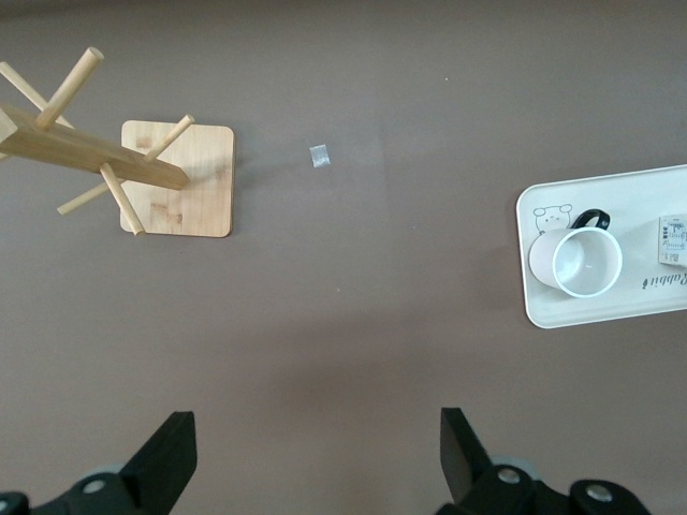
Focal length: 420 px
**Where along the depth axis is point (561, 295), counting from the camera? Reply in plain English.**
63.5 centimetres.

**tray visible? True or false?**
True.

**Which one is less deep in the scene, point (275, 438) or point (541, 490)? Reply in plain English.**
Closer: point (541, 490)

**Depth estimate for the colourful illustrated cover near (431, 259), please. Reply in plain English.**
The camera can't see the colourful illustrated cover from here.

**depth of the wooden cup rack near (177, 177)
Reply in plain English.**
The wooden cup rack near (177, 177) sits about 56.1 centimetres away.

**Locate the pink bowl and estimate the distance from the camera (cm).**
I don't see the pink bowl anywhere in the frame.

